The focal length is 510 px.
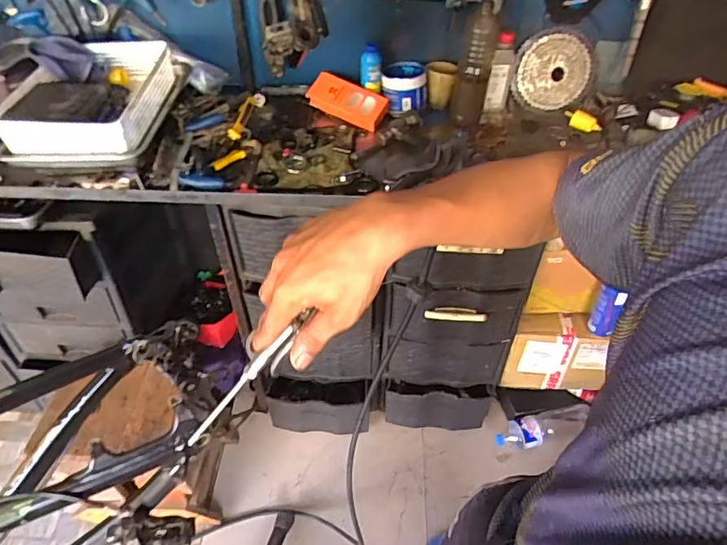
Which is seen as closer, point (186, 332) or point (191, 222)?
point (186, 332)

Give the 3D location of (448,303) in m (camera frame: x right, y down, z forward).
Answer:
(0.194, 0.071, 1.157)

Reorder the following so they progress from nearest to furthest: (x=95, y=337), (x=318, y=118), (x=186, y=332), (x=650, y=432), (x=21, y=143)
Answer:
1. (x=650, y=432)
2. (x=186, y=332)
3. (x=21, y=143)
4. (x=318, y=118)
5. (x=95, y=337)

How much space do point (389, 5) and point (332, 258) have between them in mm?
918

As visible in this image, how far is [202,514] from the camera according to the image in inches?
51.93

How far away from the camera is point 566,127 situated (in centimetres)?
115.3

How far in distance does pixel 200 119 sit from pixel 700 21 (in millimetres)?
1083

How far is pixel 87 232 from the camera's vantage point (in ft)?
3.59

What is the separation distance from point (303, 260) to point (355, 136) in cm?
81.0

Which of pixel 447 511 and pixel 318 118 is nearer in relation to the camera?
pixel 318 118

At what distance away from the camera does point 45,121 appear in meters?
0.90

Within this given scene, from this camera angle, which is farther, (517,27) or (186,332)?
(517,27)

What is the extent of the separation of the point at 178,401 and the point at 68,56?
948 mm

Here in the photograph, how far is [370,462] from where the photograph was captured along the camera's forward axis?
1458 millimetres

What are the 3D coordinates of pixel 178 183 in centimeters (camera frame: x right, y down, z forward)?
(-35.8, -17.3, 98.6)

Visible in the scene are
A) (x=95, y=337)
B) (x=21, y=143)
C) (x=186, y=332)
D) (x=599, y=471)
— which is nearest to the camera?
(x=599, y=471)

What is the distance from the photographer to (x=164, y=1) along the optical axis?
1.10m

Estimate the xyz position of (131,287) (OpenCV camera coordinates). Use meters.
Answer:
(-0.709, 0.046, 1.555)

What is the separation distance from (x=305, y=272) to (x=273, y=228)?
0.67 metres

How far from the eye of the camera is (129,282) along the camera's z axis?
154.3 cm

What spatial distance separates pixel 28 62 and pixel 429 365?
3.761 ft

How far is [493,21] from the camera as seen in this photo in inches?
39.97

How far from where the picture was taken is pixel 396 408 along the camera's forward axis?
4.782 feet
